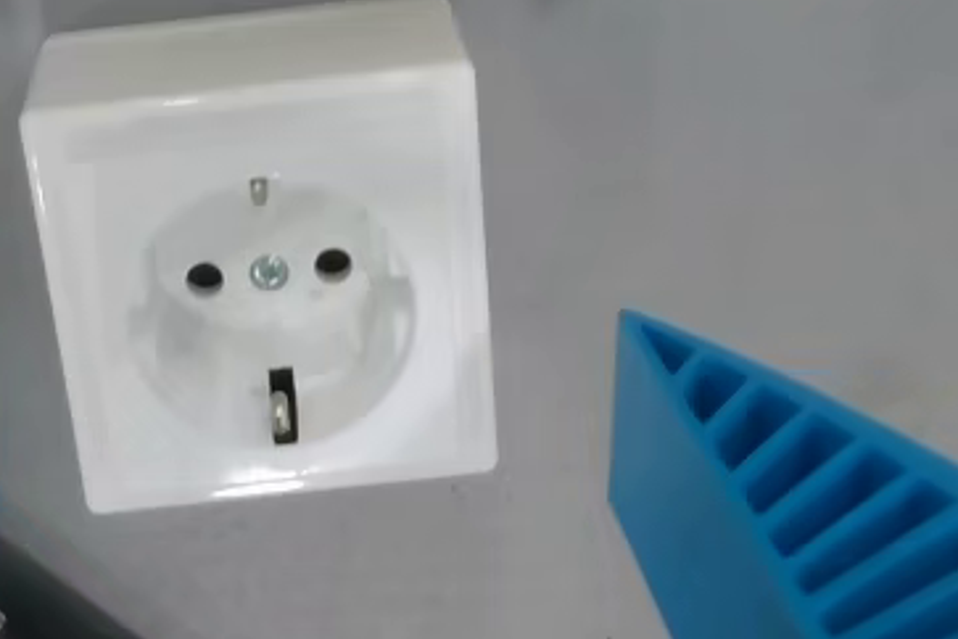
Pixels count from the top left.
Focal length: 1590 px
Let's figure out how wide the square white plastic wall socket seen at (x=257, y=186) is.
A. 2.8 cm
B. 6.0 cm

B.

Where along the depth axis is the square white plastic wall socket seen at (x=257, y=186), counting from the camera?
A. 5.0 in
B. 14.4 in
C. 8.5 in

C.

